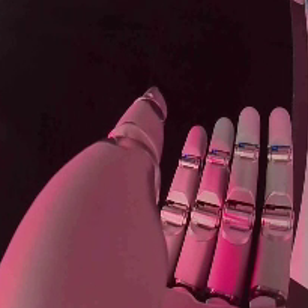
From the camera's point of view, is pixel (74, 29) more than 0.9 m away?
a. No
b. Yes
a.
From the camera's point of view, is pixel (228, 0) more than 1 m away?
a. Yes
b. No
b.
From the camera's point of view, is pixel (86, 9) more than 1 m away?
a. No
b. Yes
a.
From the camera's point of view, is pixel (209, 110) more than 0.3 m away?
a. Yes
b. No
a.
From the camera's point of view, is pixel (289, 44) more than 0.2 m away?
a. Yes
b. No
a.
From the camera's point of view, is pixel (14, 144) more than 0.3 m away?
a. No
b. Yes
b.
